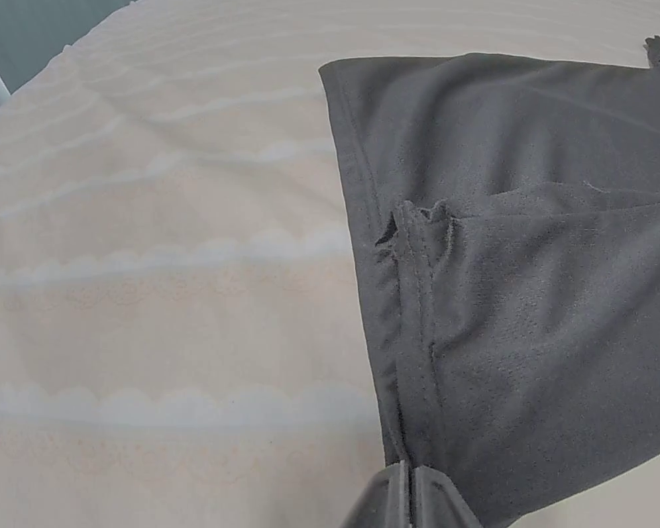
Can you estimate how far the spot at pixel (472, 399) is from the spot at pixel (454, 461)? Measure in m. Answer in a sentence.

I get 0.022 m.

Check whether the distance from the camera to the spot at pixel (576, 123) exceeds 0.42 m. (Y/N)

N

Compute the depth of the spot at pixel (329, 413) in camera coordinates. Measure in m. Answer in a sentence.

I'd say 0.118 m.

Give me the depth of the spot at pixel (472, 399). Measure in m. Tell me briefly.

About 0.104 m from the camera.

